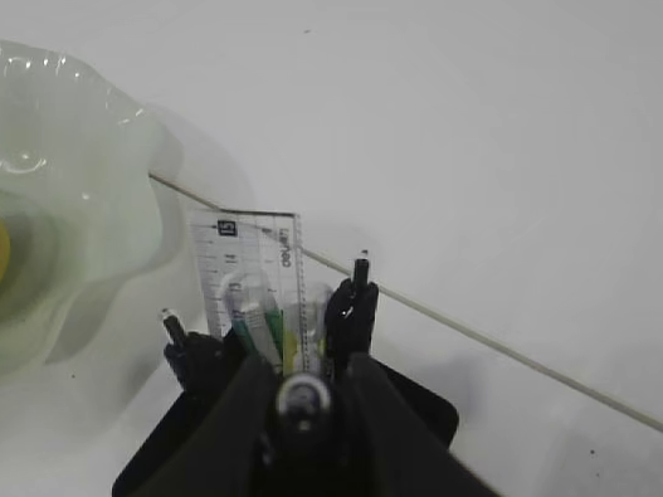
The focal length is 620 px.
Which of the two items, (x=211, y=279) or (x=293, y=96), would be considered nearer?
(x=211, y=279)

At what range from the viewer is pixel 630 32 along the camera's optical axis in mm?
466

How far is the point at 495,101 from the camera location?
1.363ft

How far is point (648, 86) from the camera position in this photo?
432mm

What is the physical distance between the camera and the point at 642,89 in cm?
42.9

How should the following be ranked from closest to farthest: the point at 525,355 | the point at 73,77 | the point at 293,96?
the point at 525,355
the point at 73,77
the point at 293,96

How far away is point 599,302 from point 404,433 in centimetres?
27.5

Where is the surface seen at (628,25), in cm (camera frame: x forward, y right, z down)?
(47.0, 22.0, -16.6)

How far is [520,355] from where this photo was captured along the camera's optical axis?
0.31 meters

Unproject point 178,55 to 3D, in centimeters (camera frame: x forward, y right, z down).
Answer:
(42.7, -10.7, -13.4)

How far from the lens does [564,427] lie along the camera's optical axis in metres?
0.29

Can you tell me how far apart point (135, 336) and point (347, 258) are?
118 millimetres

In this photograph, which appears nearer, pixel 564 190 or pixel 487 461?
pixel 487 461

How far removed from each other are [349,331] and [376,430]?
88 millimetres

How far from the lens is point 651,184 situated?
0.38 meters

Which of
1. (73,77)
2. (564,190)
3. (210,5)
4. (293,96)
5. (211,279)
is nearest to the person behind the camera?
(211,279)

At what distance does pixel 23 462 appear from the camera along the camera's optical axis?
26.5cm

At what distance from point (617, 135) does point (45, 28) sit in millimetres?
396

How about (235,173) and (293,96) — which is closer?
(235,173)

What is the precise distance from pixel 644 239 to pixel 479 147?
4.21 inches

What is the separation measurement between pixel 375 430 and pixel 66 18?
1.474ft

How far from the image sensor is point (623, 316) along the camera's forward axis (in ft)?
1.07

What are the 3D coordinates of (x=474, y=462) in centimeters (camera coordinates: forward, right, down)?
(27.9, 6.4, 9.5)
